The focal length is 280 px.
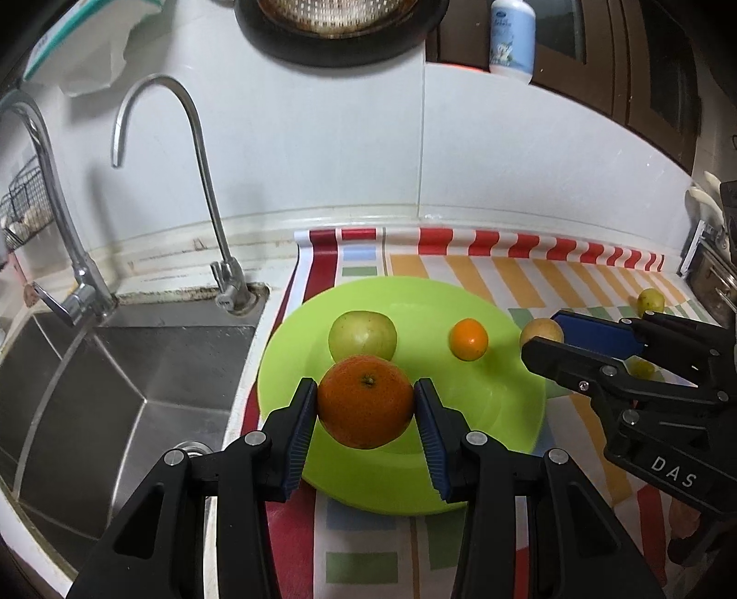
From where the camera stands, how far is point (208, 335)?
292 mm

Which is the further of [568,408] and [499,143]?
[499,143]

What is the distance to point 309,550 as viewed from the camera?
0.12m

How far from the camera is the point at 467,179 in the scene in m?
0.31

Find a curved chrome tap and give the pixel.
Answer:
[203,184]

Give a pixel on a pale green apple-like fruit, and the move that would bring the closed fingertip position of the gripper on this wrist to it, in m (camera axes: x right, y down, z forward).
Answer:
[363, 334], offset (-0.001, -0.020, 0.062)

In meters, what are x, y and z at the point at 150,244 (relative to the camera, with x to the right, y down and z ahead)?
(-0.340, -0.109, 0.345)

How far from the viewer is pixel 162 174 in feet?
0.93

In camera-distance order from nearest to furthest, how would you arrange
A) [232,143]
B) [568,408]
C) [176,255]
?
1. [568,408]
2. [232,143]
3. [176,255]

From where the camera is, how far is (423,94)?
24.3 centimetres

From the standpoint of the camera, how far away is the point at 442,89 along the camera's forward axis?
0.24 metres

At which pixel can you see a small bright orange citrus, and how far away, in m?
(469, 340), 0.210 m

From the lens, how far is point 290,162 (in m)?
0.30

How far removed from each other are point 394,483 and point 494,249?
1.069ft

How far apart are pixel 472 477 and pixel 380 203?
0.33 meters

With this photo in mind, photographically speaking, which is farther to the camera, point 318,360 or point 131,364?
point 131,364

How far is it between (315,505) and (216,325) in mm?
233

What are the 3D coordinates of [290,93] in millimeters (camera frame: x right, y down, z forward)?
(-84, -246, 238)

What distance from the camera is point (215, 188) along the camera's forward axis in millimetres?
310

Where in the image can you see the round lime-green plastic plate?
[511, 443]

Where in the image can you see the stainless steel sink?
[120,369]

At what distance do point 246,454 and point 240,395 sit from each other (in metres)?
0.16
